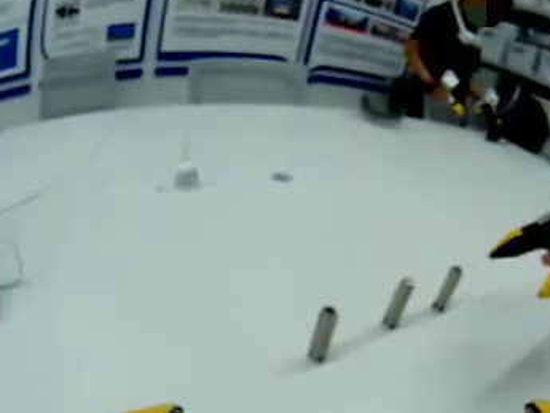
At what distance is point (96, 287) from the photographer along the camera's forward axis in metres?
0.31

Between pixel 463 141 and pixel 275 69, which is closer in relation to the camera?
pixel 275 69

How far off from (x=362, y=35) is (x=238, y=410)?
260.2 centimetres

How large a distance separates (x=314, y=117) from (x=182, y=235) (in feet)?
2.51

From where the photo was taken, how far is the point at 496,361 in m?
0.26

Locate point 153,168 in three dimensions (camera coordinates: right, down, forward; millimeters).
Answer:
(-216, -71, 574)

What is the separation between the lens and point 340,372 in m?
0.25

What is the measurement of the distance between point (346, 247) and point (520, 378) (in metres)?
0.26

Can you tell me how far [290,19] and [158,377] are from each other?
229.3cm

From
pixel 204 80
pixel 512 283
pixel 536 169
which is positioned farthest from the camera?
pixel 536 169

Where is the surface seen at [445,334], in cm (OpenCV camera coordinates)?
(17.1, 12.9, 29.6)

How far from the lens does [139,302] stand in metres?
0.30

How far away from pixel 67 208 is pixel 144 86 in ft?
5.77

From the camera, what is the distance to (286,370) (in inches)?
9.90

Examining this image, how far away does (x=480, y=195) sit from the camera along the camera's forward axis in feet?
2.20

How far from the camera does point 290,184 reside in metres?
0.57

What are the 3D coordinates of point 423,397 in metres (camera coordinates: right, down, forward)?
(0.118, 0.158, 0.228)

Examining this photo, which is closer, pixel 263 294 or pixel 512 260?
pixel 263 294

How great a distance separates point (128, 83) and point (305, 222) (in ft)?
6.22

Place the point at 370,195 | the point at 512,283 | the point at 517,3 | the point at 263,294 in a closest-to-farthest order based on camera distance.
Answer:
the point at 263,294 → the point at 512,283 → the point at 370,195 → the point at 517,3

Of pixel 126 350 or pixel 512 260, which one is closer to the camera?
pixel 126 350

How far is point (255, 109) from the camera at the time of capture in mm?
1050

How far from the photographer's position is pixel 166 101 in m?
2.05
